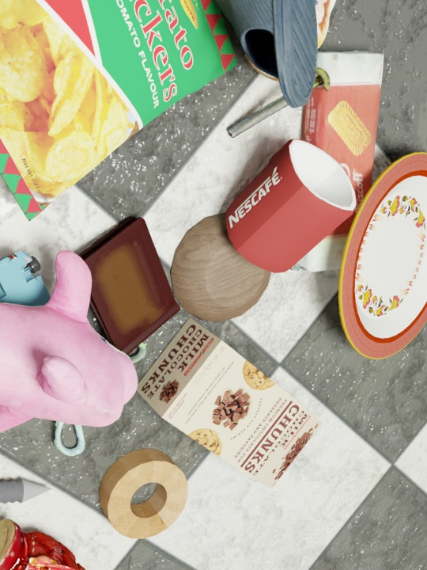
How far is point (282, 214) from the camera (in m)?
0.663
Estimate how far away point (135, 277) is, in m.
0.693
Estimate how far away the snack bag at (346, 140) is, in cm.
75.1
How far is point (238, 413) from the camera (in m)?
0.741
